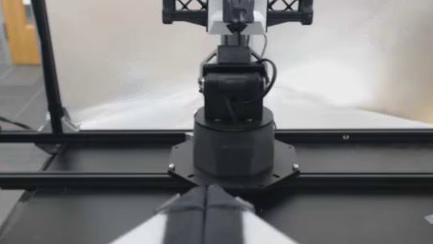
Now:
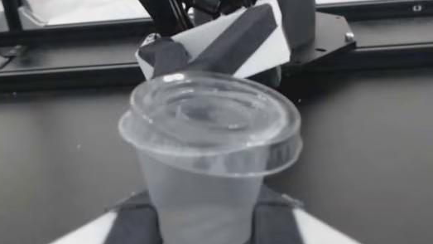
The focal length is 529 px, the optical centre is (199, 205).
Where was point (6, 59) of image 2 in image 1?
[50, 155]
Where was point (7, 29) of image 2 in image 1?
[50, 131]
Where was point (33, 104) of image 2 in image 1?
[82, 200]
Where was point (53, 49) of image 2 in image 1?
[86, 150]
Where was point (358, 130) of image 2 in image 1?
[297, 233]
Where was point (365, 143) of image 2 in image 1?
[300, 243]
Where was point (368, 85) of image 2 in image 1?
[306, 199]
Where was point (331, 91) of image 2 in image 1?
[282, 202]
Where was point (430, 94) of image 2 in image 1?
[343, 208]
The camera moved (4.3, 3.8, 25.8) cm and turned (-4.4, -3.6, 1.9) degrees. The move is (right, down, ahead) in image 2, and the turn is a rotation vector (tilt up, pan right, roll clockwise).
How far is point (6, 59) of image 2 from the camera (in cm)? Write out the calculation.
Same point in image 1: (50, 155)
Lens distortion: small
Without the rotation = (50, 155) rotated by (4.4, 3.6, -1.9) degrees = (82, 119)
Shift in x = 82 - 6 = 76 px
Pixels from centre = 82 - 199 = -117 px
Depth = (focal length · move right - pixels from centre · move ahead) / shift = (529 · 4.3 - (-117) · 25.8) / 76 = (2274.7 - (-3018.6)) / 76 = 5293.3 / 76 = 69.6 cm
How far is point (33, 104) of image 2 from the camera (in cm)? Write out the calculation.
Same point in image 1: (82, 200)
Lens distortion: small
Without the rotation = (82, 200) rotated by (4.4, 3.6, -1.9) degrees = (115, 163)
Shift in x = 115 - 33 = 82 px
Pixels from centre = 115 - 199 = -84 px
Depth = (focal length · move right - pixels from centre · move ahead) / shift = (529 · 4.3 - (-84) · 25.8) / 82 = (2274.7 - (-2167.2)) / 82 = 4441.9 / 82 = 54.2 cm
